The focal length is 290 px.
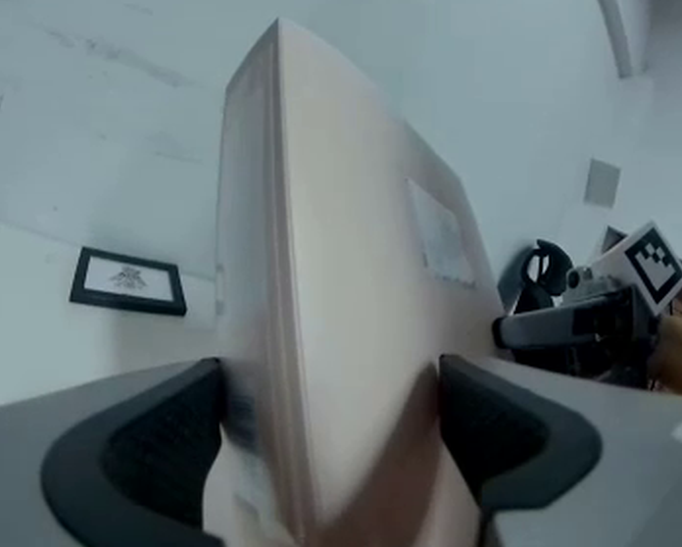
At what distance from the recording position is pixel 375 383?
0.09 meters

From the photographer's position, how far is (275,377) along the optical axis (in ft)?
0.24

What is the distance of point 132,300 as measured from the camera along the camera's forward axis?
0.34m

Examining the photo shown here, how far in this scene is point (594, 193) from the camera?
1138mm

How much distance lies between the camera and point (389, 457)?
9.0 centimetres

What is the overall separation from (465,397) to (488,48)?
761 mm

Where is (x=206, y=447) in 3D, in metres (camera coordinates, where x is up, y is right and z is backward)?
(-0.053, -0.039, -0.080)

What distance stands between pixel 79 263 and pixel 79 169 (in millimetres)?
134

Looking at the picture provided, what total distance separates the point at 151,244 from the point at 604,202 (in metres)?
1.74

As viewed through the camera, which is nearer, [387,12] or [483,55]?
[387,12]

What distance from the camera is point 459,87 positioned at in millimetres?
537

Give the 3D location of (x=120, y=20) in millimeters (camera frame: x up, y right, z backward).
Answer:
(315, -292, -239)

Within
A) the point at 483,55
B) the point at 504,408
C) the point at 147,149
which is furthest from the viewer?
the point at 483,55

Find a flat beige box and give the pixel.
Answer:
(300, 230)

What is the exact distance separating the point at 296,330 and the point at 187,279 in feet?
1.54

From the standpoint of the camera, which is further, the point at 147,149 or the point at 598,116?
the point at 598,116

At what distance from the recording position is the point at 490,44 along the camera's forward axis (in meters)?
0.51

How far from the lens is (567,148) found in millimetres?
900
